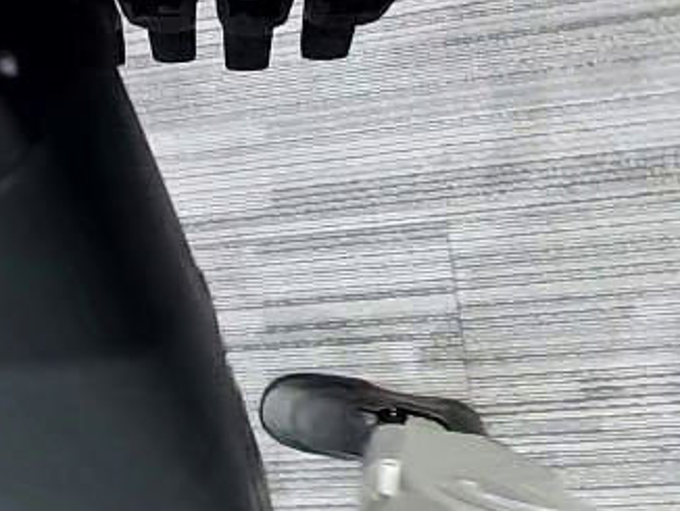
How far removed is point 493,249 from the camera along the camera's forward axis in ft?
2.115

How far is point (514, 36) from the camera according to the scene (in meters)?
0.642

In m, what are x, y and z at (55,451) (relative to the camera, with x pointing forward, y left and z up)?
(0.079, 0.037, -0.026)

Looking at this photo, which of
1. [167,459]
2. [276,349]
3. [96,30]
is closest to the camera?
[96,30]

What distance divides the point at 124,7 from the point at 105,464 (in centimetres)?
7.7

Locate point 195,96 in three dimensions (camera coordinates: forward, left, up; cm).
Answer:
(63.7, 15.1, 16.7)

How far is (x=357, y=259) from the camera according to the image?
641mm

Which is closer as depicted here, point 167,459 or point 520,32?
point 167,459

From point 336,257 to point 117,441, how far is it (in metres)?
0.559

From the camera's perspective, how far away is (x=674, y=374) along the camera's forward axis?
0.650m

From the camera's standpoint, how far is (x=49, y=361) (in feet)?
0.228

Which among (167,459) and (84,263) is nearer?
(84,263)

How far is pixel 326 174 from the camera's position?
0.639 metres

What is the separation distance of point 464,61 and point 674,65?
18.4cm

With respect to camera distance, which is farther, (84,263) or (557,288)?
(557,288)

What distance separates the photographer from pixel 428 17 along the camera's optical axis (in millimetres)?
641

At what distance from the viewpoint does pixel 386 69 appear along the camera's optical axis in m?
0.640

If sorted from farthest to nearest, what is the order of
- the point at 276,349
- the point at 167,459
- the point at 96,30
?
the point at 276,349 > the point at 167,459 > the point at 96,30

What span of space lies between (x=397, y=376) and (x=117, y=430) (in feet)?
1.890

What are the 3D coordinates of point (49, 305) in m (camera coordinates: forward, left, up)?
(0.064, 0.031, -0.006)

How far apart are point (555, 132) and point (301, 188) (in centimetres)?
24.5

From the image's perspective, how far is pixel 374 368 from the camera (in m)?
0.642
